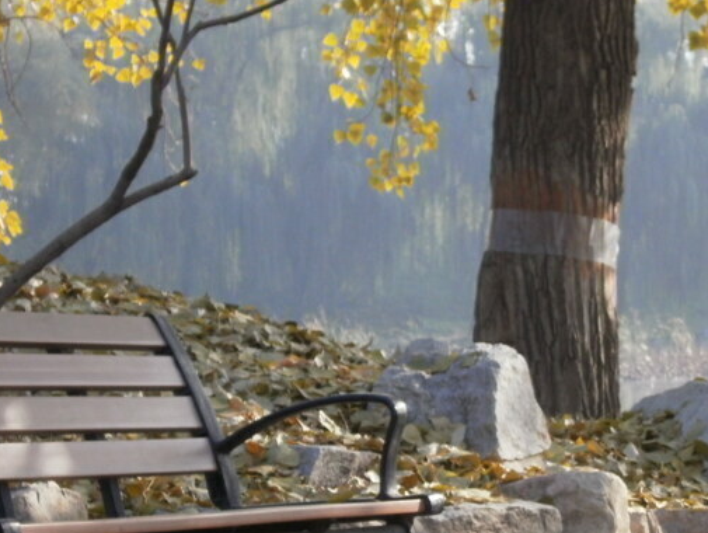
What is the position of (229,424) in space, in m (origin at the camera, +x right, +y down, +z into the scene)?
(-0.38, 0.48, 5.40)

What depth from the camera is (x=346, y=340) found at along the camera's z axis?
768 centimetres

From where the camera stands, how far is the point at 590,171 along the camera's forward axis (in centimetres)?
743

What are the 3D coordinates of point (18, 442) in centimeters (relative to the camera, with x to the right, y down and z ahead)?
(-75, 39, 399)

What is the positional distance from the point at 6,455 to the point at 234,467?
43.9 inches

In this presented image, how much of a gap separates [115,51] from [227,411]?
7840mm

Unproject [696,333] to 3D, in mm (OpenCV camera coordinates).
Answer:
(9748, 1890, 49699)

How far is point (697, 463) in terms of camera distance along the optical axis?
643 centimetres

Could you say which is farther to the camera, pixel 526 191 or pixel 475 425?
pixel 526 191

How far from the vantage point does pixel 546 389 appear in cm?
739

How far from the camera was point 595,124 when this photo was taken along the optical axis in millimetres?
7459

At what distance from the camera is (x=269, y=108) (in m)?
48.5

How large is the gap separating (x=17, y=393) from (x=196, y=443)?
0.47 m

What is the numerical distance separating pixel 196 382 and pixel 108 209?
1135mm

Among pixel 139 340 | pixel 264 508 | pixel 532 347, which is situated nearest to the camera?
pixel 264 508

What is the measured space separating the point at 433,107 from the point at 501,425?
48927 millimetres

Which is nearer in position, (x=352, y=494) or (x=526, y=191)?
(x=352, y=494)

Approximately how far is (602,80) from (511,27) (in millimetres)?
470

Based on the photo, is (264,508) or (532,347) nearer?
(264,508)

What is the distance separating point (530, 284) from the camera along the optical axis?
7385 millimetres

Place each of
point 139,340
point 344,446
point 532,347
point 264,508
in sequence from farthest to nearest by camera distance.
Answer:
1. point 532,347
2. point 344,446
3. point 139,340
4. point 264,508

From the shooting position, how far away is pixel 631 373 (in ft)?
131

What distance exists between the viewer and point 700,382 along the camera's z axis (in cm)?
696
